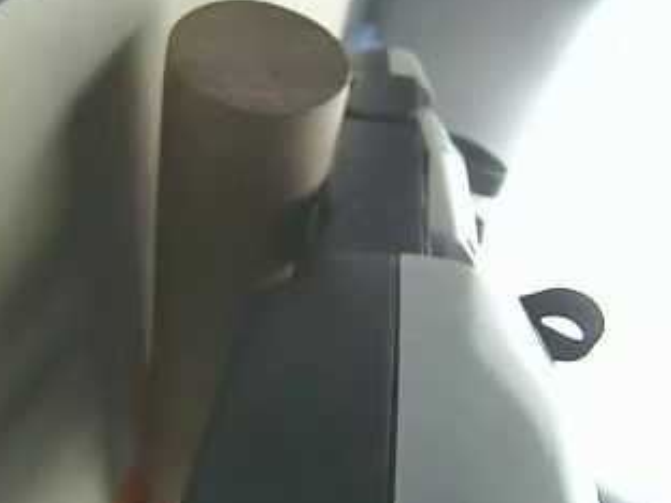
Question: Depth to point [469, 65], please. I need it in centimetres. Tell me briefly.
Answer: Estimated at 37.2 centimetres.

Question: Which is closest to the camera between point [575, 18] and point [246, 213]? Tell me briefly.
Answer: Point [246, 213], by the look of it.

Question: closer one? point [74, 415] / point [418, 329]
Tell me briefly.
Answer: Point [418, 329].

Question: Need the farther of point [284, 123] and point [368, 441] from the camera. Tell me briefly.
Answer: Farther: point [284, 123]

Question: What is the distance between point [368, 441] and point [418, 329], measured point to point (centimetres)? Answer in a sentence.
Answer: It comes to 1.4 centimetres.

